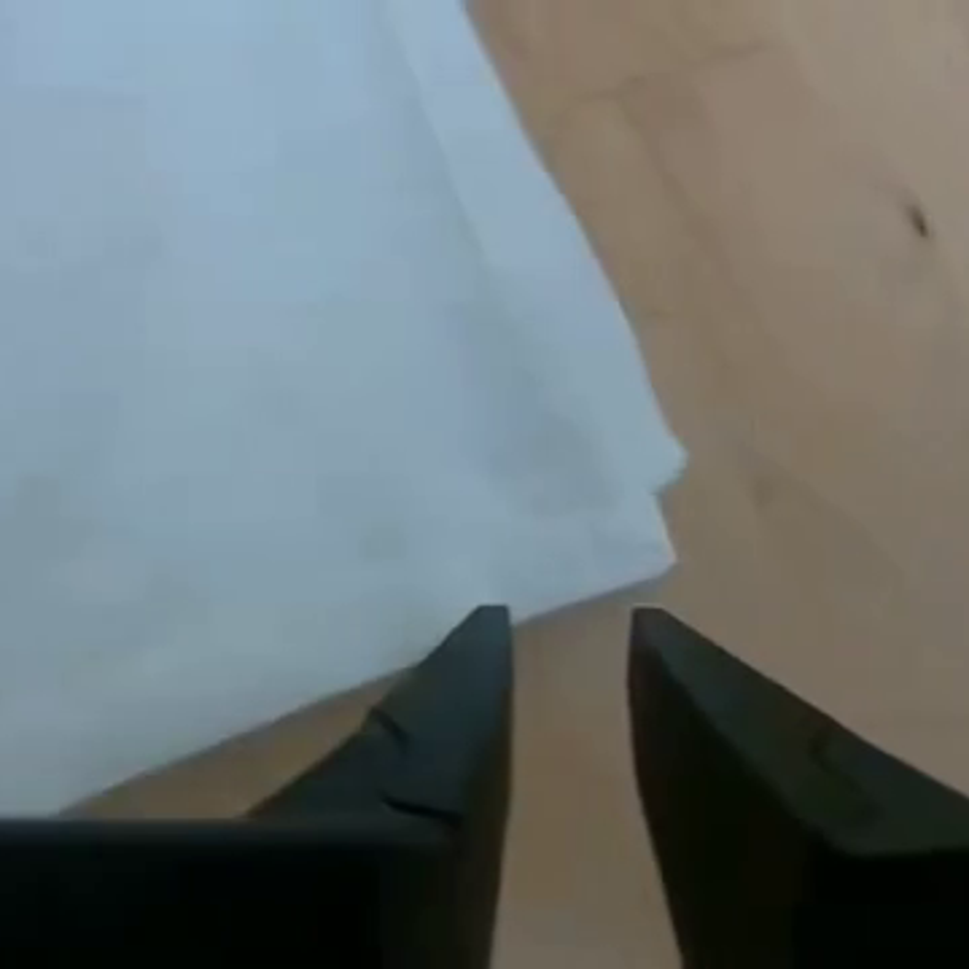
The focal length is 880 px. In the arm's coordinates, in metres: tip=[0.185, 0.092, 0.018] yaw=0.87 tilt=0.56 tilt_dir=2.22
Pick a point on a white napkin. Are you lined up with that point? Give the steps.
White napkin: pixel (211, 327)
Going straight down, the gripper lands at: (528, 639)
Offset right in the image ≈ -0.052 m
Offset up in the image ≈ 0.049 m
Image right, in the arm's axes = (cos(yaw), sin(yaw)) = (cos(0.87), sin(0.87)) = (0.645, 0.764)
Image up, in the arm's axes = (-sin(yaw), cos(yaw)) = (-0.764, 0.645)
Move = offset right × image right + offset up × image up = -0.052 × (0.645, 0.764) + 0.049 × (-0.764, 0.645) = (-0.071, -0.008) m
Goal = tip + move = (0.185, 0.092) + (-0.071, -0.008) = (0.114, 0.084) m
Length of the move = √((-0.071)² + (-0.008)²) = 0.071 m
Lined up (within 0.02 m)? 0.071 ≥ 0.02, so no
